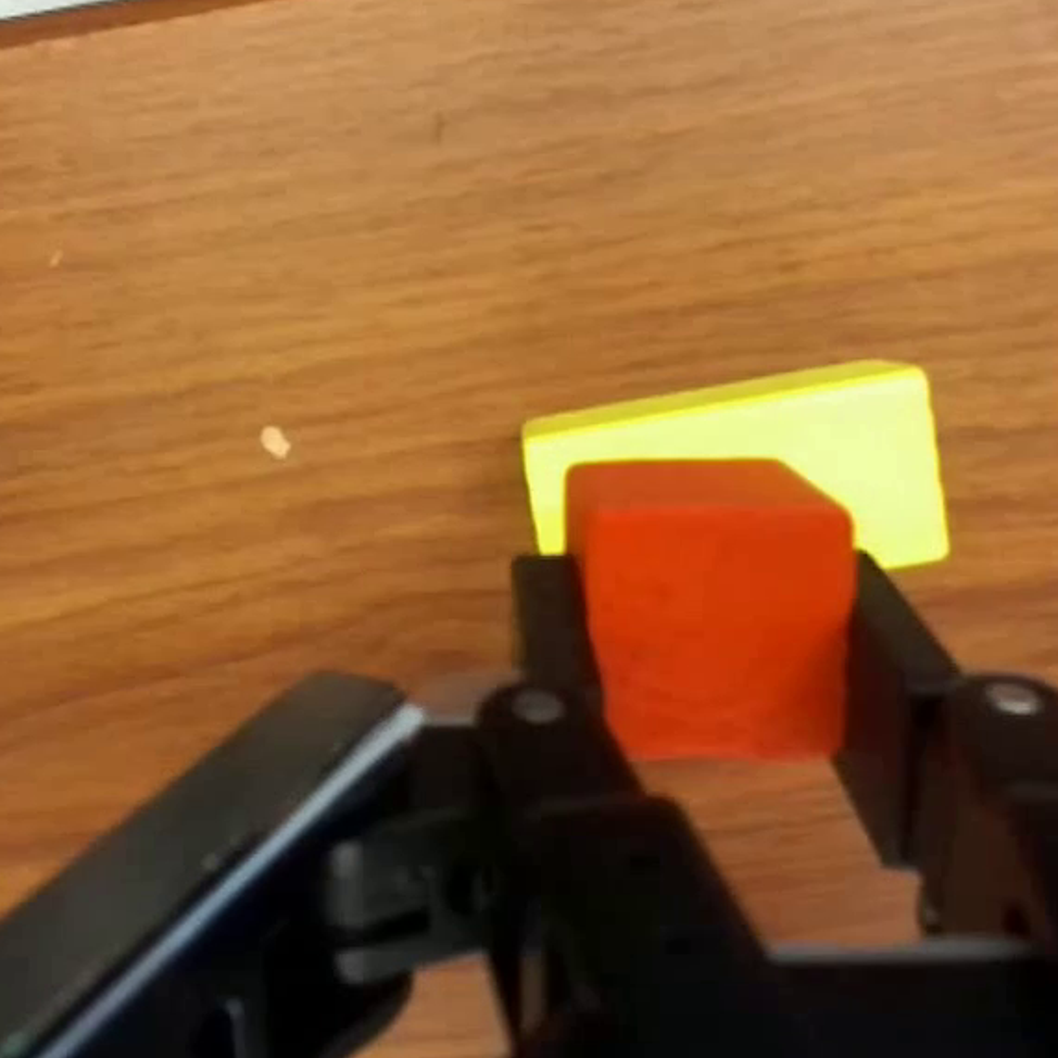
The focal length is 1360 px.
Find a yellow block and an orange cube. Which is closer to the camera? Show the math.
Yellow block: at (840, 417), depth ≈ 19.9 cm
Orange cube: at (708, 543), depth ≈ 15.6 cm
Compare the depths: 15.6 < 19.9
Closer to the camera: orange cube
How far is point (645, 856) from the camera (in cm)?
9.7
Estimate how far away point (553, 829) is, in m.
0.102
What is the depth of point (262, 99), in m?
0.222
